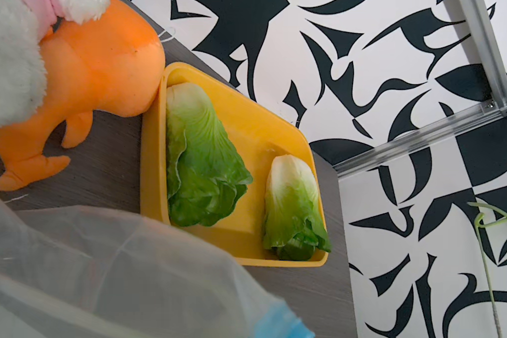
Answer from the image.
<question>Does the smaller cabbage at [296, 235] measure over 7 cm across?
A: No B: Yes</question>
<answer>B</answer>
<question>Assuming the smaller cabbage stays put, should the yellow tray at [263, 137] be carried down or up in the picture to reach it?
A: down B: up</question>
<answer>A</answer>
